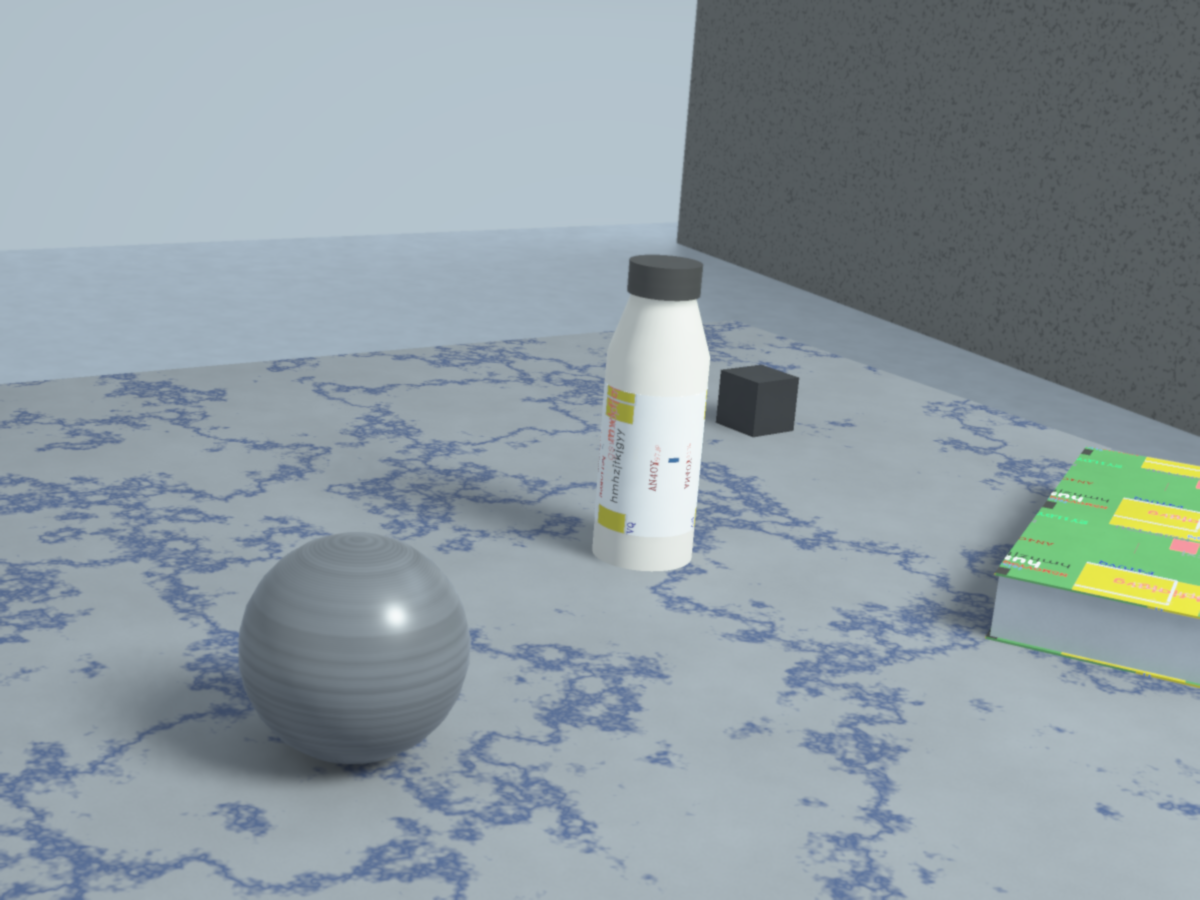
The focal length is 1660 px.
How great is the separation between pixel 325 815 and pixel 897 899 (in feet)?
0.54

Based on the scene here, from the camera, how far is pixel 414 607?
1.583 feet

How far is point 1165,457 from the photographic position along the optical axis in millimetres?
3495

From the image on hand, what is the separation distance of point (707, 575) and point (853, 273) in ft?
13.69

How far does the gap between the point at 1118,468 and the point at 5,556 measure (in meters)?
0.50

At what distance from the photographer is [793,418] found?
2.960 feet

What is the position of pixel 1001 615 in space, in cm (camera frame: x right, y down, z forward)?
(15.4, 6.4, 63.8)

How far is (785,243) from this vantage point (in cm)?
505.6

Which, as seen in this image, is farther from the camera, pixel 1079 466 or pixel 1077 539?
pixel 1079 466

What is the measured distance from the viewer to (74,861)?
446 mm

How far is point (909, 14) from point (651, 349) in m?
4.04

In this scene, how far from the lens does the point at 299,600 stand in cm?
47.8

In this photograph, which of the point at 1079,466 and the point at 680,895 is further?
the point at 1079,466

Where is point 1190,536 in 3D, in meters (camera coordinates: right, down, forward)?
(0.246, 0.036, 0.692)

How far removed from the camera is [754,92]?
202.60 inches

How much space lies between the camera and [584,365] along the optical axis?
39.89 inches

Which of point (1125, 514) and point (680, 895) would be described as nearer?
point (680, 895)
